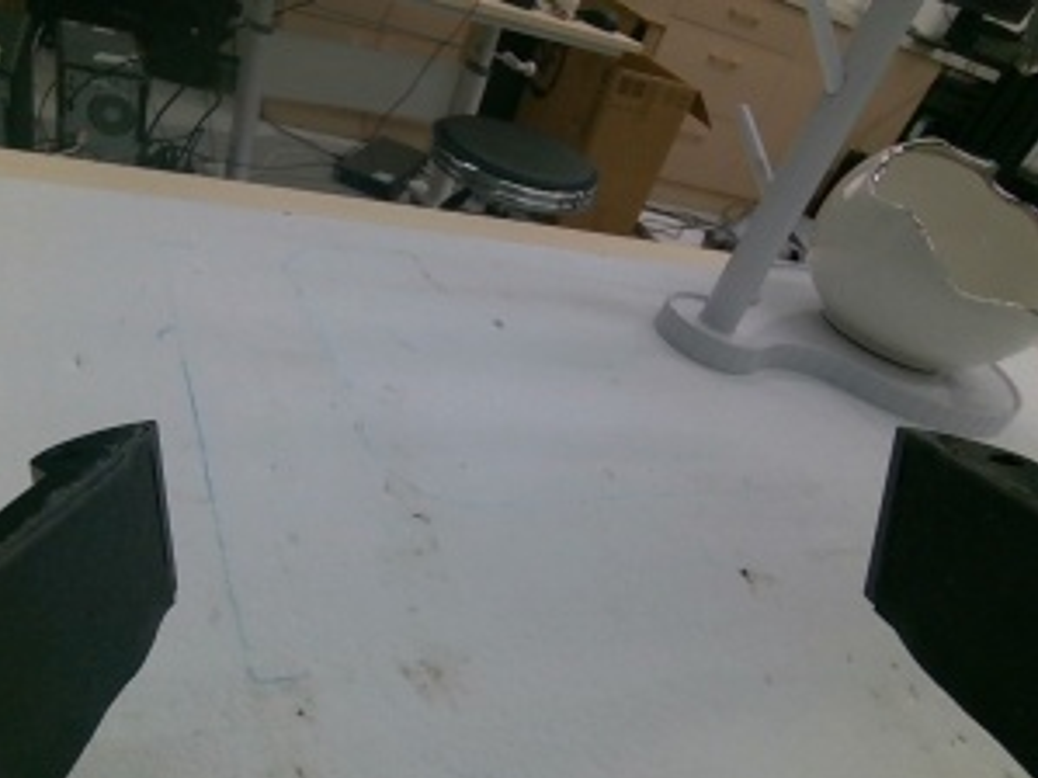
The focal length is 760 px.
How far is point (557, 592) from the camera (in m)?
0.228
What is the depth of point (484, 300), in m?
0.377
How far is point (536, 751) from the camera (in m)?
0.182
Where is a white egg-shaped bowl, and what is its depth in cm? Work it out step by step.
Position in the image: (949, 283)
Opposite edges: (842, 180), (1022, 349)
Span in the image = √((1022 - 842)² + (349 - 180)²) = 247 px
Real span ≈ 12.9 cm
Depth = focal length · real span / span in the image = 760 · 12.9 / 247 = 39.7 cm
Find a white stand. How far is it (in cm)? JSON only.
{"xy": [966, 404], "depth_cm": 42.2}
